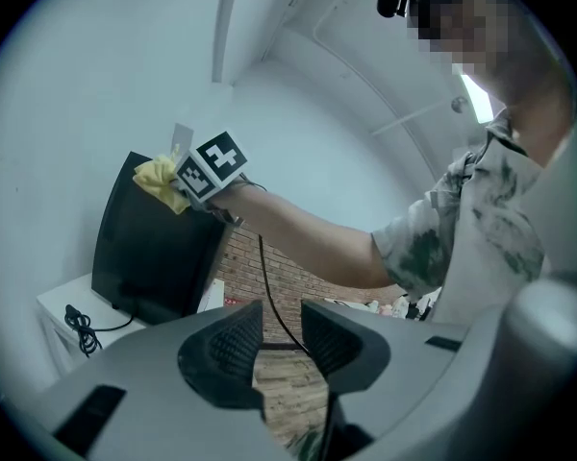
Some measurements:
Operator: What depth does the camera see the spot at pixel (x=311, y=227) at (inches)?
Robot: Around 8.6 inches
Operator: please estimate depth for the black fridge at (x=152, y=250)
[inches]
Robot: Around 11.8 inches
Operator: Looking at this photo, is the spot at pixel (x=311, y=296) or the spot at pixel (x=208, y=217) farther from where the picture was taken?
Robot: The spot at pixel (x=311, y=296)
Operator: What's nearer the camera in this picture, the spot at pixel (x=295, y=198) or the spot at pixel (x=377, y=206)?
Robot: The spot at pixel (x=295, y=198)
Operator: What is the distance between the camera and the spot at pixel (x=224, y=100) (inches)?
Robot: Around 37.4 inches
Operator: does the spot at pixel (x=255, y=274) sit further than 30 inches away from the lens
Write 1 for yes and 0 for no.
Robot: 1
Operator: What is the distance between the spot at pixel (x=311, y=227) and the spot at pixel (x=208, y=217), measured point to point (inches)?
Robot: Around 11.1 inches
